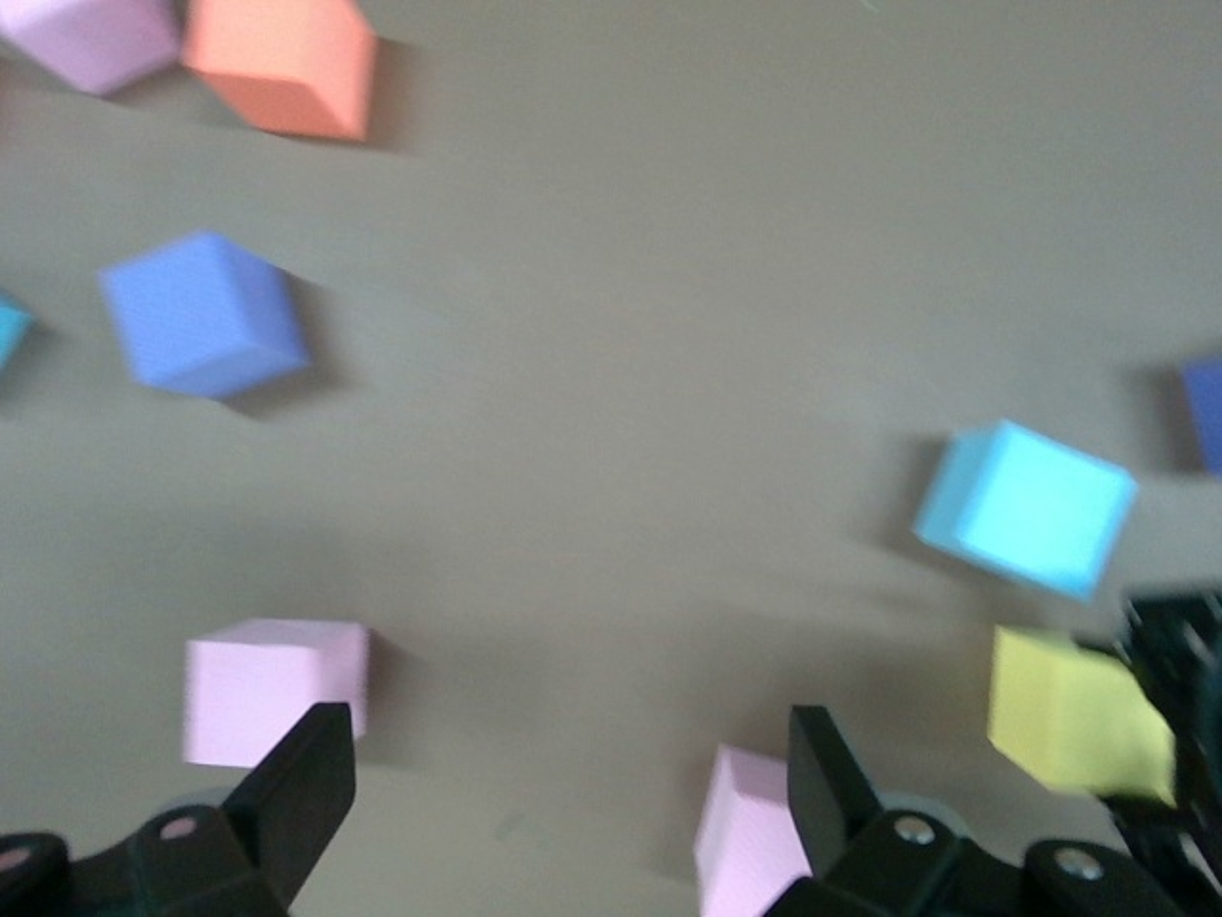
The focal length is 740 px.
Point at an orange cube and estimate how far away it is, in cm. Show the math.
Position in the image: (287, 62)
Endpoints: (191, 69), (373, 69)
Span in pixels = 373 - 191 = 182 px
Real span ≈ 9.2 cm
Depth = focal length × real span / span in pixels = 740 × 9.2 / 182 = 37.4 cm
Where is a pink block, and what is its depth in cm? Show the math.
Position in the image: (256, 673)
Endpoints: (185, 691), (362, 696)
Span in pixels = √((362 - 185)² + (696 - 691)²) = 177 px
Real span ≈ 8.4 cm
Depth = focal length × real span / span in pixels = 740 × 8.4 / 177 = 35.1 cm
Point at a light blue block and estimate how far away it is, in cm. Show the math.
Position in the image: (1020, 505)
Endpoints: (939, 471), (1113, 543)
Span in pixels = √((1113 - 939)² + (543 - 471)²) = 188 px
Real span ≈ 8.5 cm
Depth = focal length × real span / span in pixels = 740 × 8.5 / 188 = 33.5 cm
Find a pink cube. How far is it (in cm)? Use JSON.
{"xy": [100, 46], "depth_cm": 40.5}
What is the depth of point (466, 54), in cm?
41.4
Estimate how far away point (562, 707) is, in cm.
40.1
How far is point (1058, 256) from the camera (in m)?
0.39
